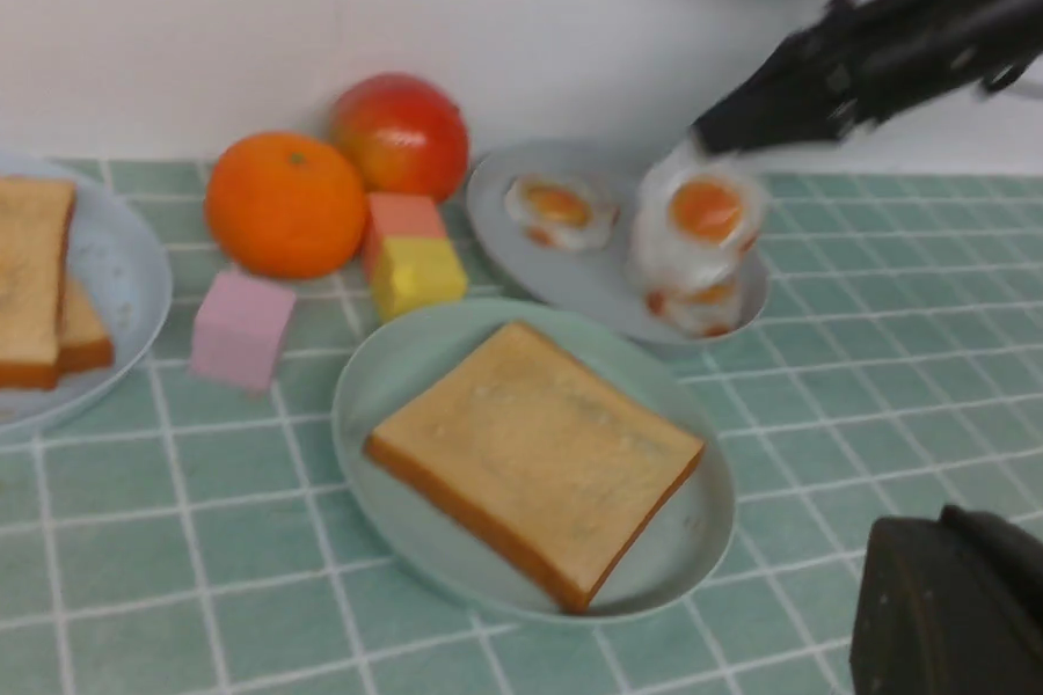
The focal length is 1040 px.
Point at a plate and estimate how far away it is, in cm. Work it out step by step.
Position in the image: (423, 344)
Opposite edges: (334, 412), (734, 512)
Span in pixels = sqrt((734 - 334)^2 + (512 - 412)^2) = 412 px
Physical span ≈ 18.9 cm
Depth = focal length * physical span / span in pixels = 1040 * 18.9 / 412 = 47.7 cm
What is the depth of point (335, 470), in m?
0.449
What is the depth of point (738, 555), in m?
0.487
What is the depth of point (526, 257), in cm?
59.8
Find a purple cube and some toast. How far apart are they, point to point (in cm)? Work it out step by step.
Purple cube: pixel (242, 315), depth ≈ 44.9 cm
Toast: pixel (531, 451), depth ≈ 45.3 cm
Offset in the image plane ≈ 13.7 cm
Depth offset = 45.3 - 44.9 = 0.4 cm
Total distance = sqrt(offset in the image plane^2 + depth offset^2) = sqrt(13.7^2 + 0.4^2) = 13.7 cm
